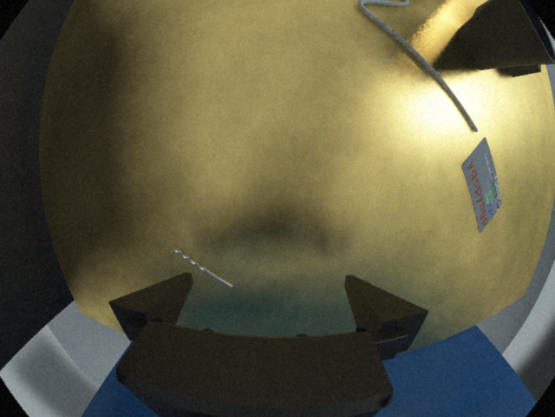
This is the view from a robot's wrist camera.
Prompt: Give me the depth of the spot at pixel (95, 86). Use centimetres. Digits only.
Response: 11.3

Prompt: Determine the distance from the spot at pixel (95, 86) to the card seen at (482, 183). Use centimetres. Digits only.
Response: 39.0

Prompt: How far off is the card seen at (482, 183) from whoever took this picture in centimetres? Digits only.
Response: 12.3

Prompt: Judge whether the spot at pixel (316, 15) lies more than 5 centimeters away from the camera. Yes or no?
Response: Yes

Prompt: Does the spot at pixel (367, 127) appear closer to the camera than the spot at pixel (238, 308) in this picture? Yes or no?
Response: Yes

Prompt: Tell me how far into the scene the spot at pixel (272, 181) sits, measured from the camera. Use centimetres. Digits only.
Response: 13.2

